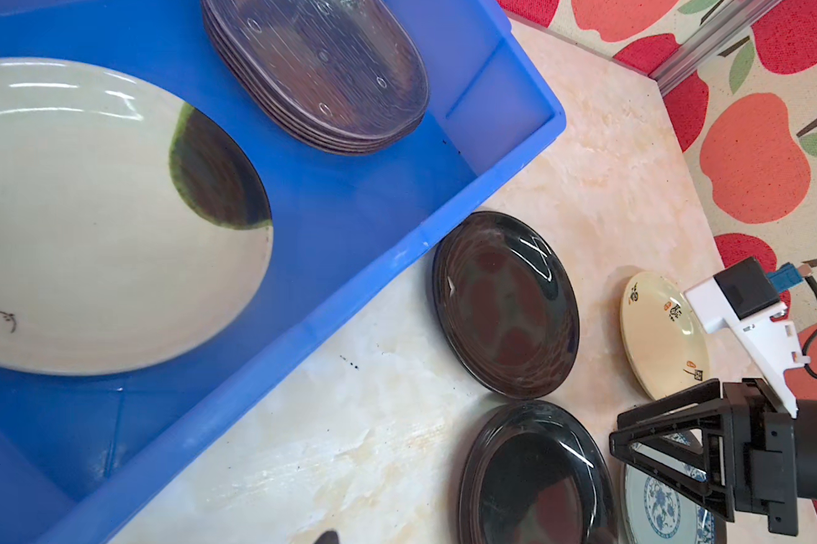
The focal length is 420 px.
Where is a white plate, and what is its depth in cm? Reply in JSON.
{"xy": [75, 216], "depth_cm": 20.3}
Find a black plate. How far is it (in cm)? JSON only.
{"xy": [534, 493], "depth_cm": 31.3}
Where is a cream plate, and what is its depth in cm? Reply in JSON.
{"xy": [659, 322], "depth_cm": 47.8}
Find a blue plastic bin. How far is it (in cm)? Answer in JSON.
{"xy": [22, 462], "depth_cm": 17.3}
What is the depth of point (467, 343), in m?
0.31
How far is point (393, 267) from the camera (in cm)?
19.3
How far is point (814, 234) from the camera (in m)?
0.59
